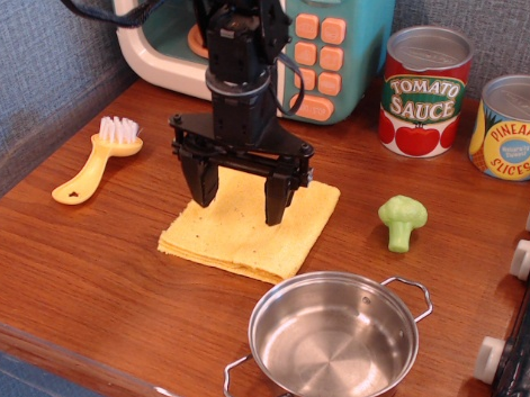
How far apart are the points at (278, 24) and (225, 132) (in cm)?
7.8
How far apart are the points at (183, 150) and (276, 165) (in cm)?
6.5
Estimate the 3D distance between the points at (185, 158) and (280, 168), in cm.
6.9
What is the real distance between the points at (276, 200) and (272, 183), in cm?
1.5
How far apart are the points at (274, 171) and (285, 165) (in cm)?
0.9
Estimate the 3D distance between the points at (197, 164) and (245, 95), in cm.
7.8
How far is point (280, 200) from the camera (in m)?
0.467
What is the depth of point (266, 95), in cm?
44.1
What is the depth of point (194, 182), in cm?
48.7
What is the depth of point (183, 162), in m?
0.476
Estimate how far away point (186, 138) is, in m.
0.471
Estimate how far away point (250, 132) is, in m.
0.438
